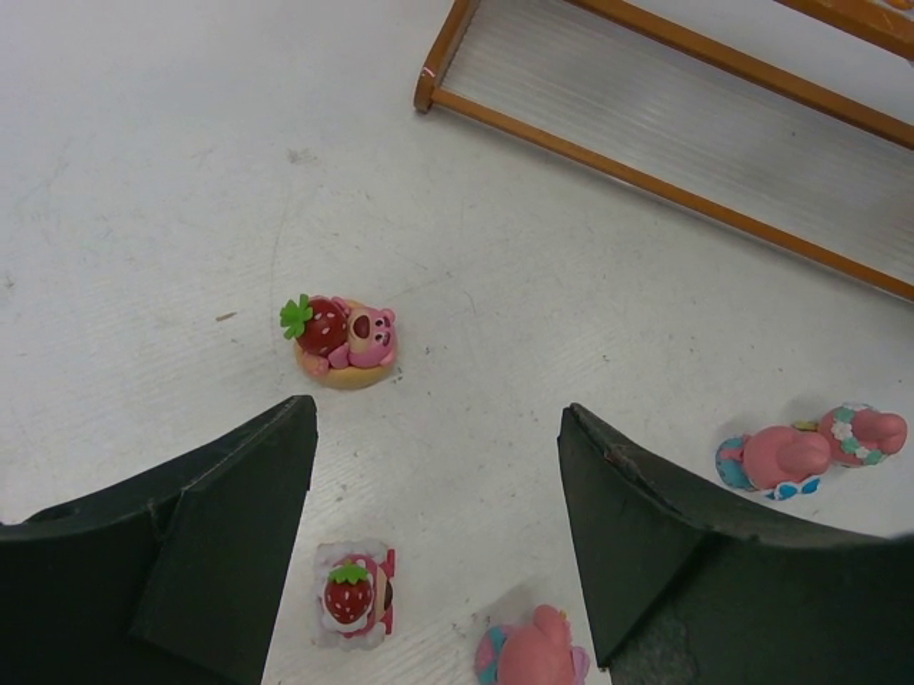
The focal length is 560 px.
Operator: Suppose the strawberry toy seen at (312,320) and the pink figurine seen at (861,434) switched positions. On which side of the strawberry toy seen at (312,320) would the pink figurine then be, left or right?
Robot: Left
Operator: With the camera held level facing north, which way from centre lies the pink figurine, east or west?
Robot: East
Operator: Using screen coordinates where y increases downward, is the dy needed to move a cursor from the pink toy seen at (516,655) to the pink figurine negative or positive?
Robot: Negative
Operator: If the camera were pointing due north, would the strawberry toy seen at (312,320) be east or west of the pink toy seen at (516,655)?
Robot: West
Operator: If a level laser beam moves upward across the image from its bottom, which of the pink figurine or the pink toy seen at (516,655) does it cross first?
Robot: The pink toy
